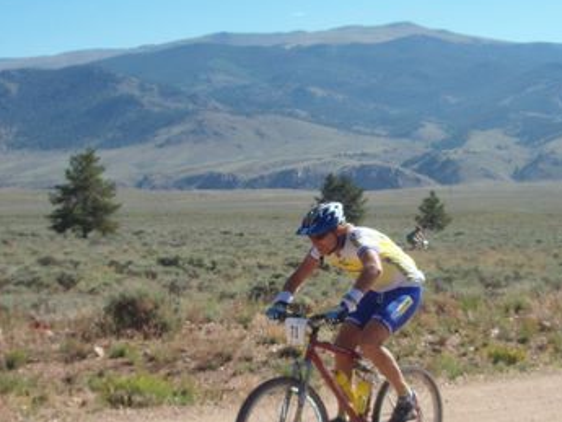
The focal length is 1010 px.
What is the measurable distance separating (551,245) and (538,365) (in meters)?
37.3

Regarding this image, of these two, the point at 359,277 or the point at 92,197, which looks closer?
the point at 359,277

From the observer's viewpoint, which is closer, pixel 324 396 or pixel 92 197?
pixel 324 396

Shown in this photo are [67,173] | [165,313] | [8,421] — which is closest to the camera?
[8,421]

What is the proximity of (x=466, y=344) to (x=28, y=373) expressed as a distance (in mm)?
5435

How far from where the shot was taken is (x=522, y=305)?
1548 cm

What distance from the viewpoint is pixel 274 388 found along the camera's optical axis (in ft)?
22.6

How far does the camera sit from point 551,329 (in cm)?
1381

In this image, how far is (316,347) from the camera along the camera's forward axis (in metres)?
7.19

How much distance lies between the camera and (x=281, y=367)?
10992 millimetres

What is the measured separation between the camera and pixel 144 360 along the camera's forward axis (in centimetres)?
1143

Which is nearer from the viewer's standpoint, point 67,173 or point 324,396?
point 324,396

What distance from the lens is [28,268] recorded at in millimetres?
23894

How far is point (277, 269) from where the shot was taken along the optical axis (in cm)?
2639

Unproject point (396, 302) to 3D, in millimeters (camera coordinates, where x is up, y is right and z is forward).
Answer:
(-655, 830, 7205)

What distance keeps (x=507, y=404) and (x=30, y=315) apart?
23.8 ft

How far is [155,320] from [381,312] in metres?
6.20

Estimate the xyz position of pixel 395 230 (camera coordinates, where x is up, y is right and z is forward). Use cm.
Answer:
(-141, 817, 7203)

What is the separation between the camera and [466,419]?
9.08 meters

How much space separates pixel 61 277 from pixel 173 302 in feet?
25.7

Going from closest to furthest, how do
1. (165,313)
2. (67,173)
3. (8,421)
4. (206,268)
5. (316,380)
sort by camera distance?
1. (8,421)
2. (316,380)
3. (165,313)
4. (206,268)
5. (67,173)

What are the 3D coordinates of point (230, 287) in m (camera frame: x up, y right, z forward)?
(-1.45, -0.95, 19.02)

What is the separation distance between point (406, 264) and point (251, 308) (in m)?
7.38
